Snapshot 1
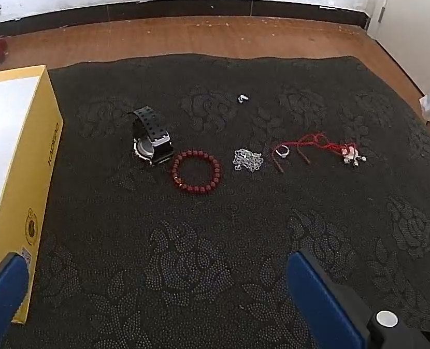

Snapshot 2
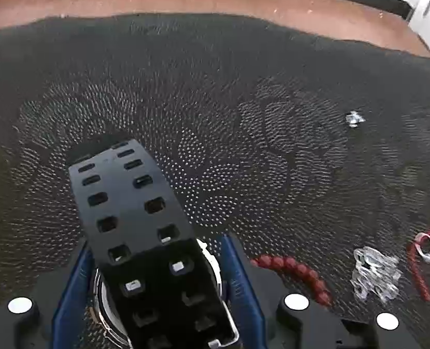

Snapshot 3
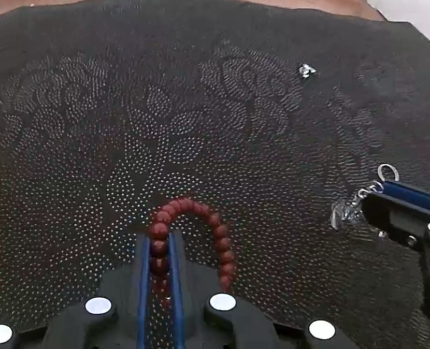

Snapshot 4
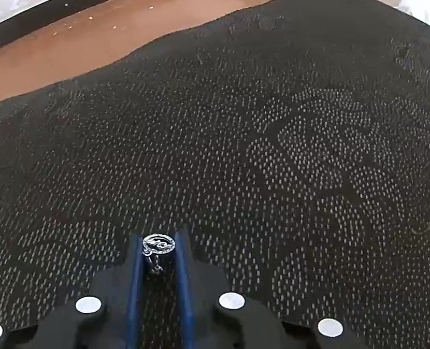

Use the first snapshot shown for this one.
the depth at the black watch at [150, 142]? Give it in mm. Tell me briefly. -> Somewhere near 370 millimeters.
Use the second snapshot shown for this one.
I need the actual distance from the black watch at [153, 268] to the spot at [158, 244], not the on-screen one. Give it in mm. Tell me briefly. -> Around 8 millimeters, point to point.
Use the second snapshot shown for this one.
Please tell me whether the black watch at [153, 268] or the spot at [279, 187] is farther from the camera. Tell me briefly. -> the spot at [279, 187]
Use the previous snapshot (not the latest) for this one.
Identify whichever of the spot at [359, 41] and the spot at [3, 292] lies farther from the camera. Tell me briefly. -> The spot at [359, 41], it's more distant.
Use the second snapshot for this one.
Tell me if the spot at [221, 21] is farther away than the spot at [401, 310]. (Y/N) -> Y
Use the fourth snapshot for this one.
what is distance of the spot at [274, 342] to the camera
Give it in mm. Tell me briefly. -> It's about 68 millimeters away.
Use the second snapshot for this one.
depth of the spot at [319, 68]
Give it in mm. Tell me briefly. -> Roughly 276 millimeters.
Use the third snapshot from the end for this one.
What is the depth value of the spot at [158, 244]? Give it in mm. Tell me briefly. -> About 98 millimeters.
